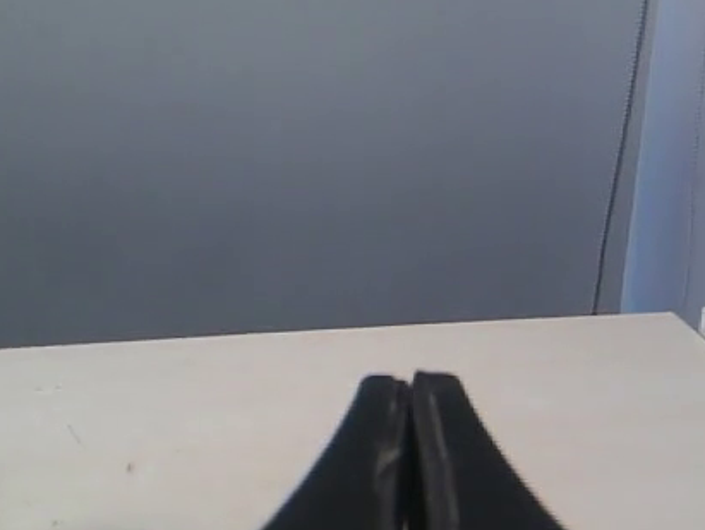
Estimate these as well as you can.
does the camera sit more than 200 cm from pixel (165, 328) no
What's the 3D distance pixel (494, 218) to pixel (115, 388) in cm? about 52.3 cm
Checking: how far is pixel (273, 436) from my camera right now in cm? about 55.9 cm
